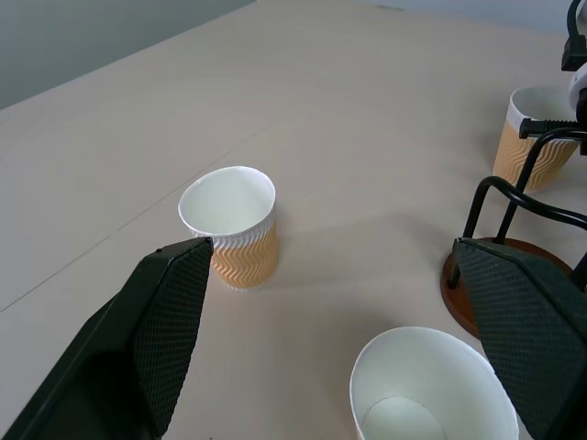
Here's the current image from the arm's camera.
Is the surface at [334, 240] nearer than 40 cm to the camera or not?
yes
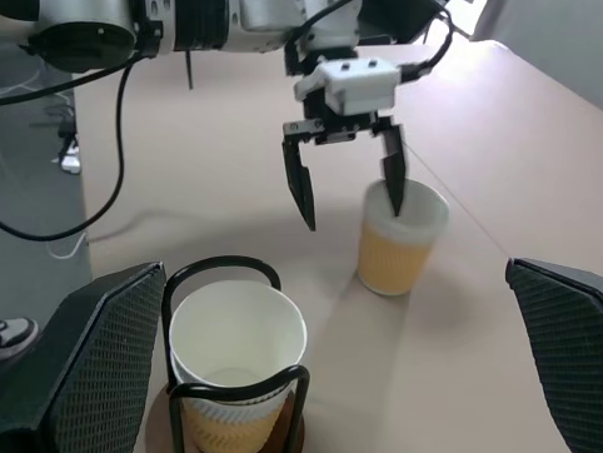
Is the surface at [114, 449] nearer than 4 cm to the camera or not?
no
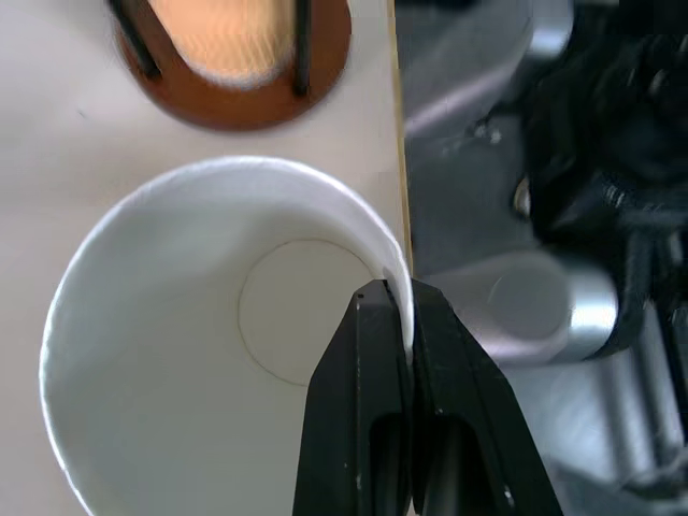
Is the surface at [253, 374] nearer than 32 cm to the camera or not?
yes
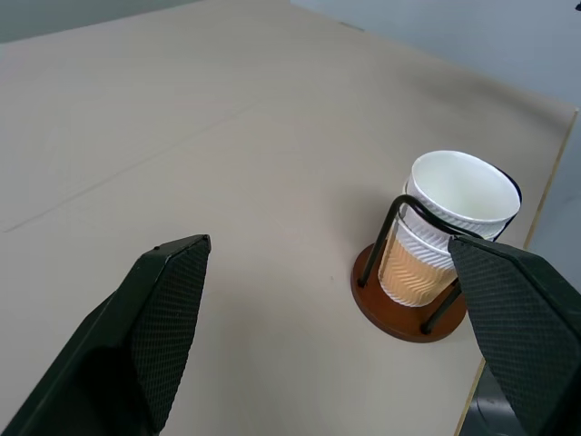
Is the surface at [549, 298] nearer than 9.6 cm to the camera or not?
yes
